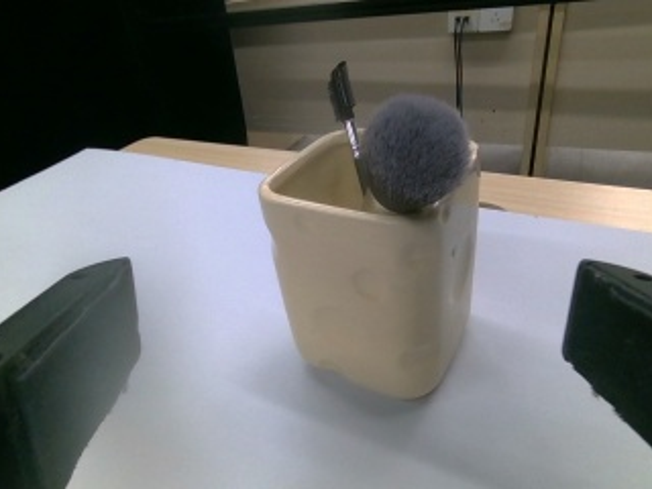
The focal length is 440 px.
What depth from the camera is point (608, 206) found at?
371mm

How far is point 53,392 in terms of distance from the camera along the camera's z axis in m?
0.06

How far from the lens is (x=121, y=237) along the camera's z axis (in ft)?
1.30

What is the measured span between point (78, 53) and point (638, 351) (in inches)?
49.90

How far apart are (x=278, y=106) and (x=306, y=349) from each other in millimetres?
1611

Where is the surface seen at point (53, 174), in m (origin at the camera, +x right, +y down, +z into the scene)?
(-0.354, -0.092, 0.560)

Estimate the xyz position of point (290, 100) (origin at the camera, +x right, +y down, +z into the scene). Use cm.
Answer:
(-13.7, -54.8, 168.2)

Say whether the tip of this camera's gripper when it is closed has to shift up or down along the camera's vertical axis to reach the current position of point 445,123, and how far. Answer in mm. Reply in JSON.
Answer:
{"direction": "up", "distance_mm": 43}

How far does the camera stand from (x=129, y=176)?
0.51 m

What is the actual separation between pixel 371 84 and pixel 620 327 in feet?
5.05

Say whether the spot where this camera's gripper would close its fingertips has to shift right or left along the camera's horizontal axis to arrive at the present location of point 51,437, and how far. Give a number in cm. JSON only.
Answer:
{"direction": "left", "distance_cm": 4.4}

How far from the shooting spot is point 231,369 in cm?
25.2

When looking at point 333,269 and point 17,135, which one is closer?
point 333,269

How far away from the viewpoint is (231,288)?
0.32 meters

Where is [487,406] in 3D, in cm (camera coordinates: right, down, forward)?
(7.7, 7.7, 21.4)

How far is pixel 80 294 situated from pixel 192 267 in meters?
0.28

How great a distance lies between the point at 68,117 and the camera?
3.430 ft

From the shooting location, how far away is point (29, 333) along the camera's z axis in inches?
2.43

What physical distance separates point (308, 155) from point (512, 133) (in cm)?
134.9

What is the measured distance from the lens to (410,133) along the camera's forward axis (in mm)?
132

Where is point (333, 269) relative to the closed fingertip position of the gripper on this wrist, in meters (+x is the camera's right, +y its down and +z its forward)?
(-0.002, 0.004, 0.073)

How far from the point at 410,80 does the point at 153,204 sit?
1190 millimetres

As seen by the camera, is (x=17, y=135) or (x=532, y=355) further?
(x=17, y=135)

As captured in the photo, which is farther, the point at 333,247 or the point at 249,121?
the point at 249,121

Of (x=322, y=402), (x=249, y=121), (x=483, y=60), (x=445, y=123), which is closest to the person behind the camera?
(x=445, y=123)

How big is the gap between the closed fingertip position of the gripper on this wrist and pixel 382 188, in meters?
0.04

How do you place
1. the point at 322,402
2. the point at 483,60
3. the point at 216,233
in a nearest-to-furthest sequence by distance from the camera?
the point at 322,402
the point at 216,233
the point at 483,60
